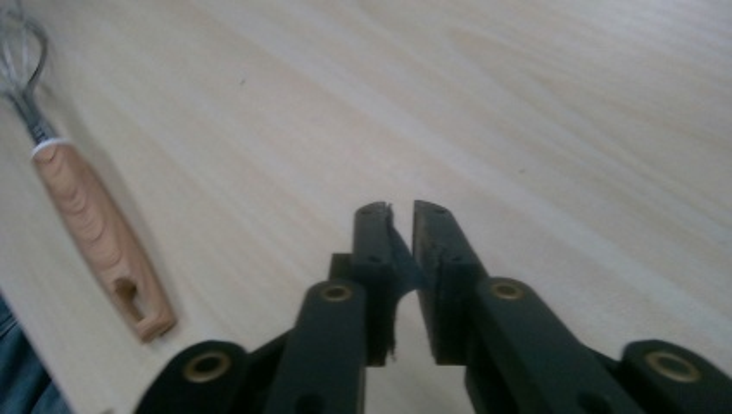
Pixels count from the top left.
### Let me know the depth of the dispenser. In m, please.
I don't see any dispenser in this image.

### Tell me the distance between the camera and the spot at (617, 149). In m, please.
About 0.188 m

### Give the pixel coordinates of the whisk handle.
(94, 225)

